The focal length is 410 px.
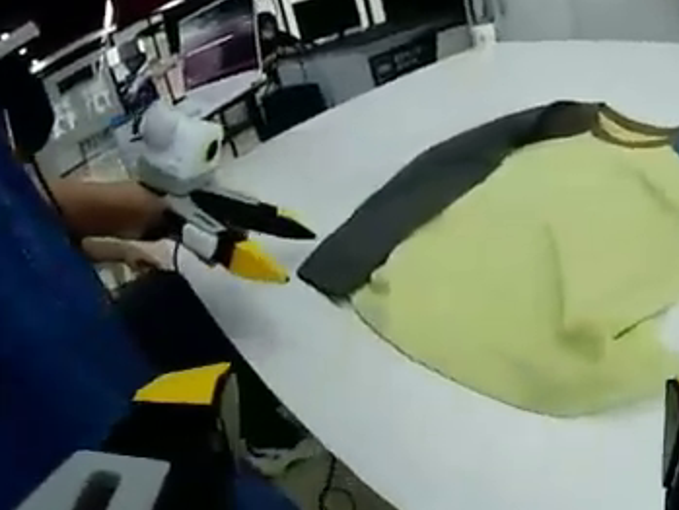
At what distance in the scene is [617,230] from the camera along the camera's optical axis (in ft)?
0.972

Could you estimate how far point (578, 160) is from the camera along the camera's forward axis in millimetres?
413

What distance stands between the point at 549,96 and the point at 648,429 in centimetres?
63.1

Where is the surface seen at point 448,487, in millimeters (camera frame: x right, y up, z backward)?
(53, -135, -203)

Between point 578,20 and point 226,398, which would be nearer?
point 226,398

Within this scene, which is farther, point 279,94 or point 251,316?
point 279,94

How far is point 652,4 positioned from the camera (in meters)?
1.666

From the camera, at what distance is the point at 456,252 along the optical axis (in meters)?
0.362

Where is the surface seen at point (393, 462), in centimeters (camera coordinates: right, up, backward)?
(2.6, -12.9, -23.1)

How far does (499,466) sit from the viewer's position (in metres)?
0.201

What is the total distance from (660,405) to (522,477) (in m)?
0.092

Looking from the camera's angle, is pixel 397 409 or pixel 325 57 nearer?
pixel 397 409

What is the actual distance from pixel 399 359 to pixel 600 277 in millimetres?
163

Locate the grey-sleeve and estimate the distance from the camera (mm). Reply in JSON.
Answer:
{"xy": [417, 201], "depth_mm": 445}

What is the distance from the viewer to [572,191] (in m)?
0.369

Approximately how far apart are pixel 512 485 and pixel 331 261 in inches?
10.98

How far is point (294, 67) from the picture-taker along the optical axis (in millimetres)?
2878

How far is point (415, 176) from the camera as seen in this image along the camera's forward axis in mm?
477
